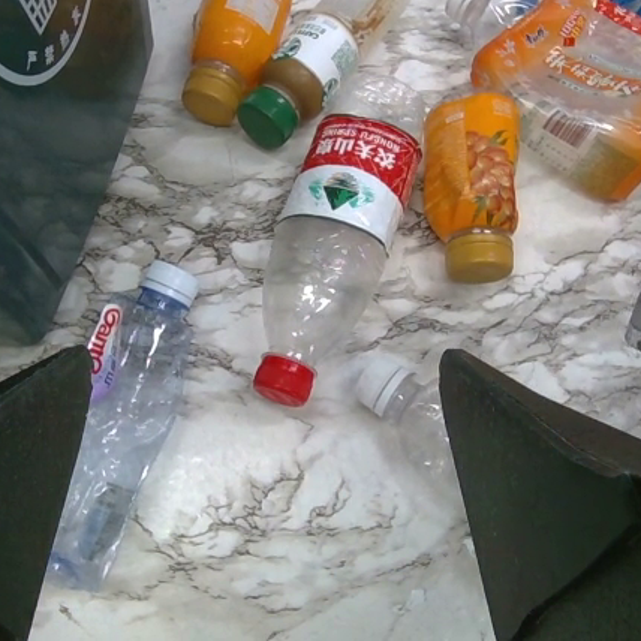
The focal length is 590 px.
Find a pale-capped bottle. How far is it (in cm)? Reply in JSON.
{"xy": [122, 430], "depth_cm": 31.9}
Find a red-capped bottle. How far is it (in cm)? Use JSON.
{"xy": [331, 237], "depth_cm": 33.4}
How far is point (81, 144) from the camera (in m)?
0.334
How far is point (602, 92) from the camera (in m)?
0.385
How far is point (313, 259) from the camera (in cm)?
33.1
